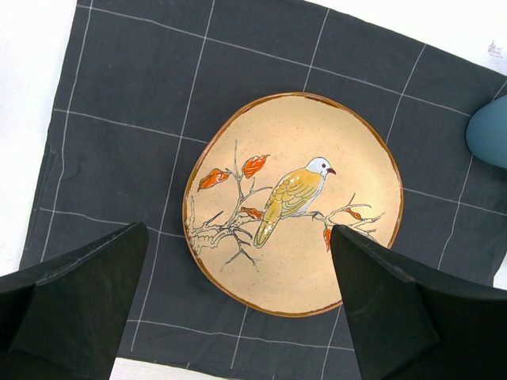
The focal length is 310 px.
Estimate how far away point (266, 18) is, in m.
0.273
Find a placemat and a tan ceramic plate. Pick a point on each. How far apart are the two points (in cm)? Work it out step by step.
Placemat: pixel (157, 71), depth ≈ 26.7 cm
Tan ceramic plate: pixel (266, 197), depth ≈ 28.7 cm
Gap in the image plane ≈ 14.6 cm
Depth gap = 28.7 − 26.7 = 2.0 cm
Straight-line distance = √(gap in the image plane² + depth gap²) = √(14.6² + 2.0²) = 14.7 cm
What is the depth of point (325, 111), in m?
0.272
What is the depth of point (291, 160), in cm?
28.6
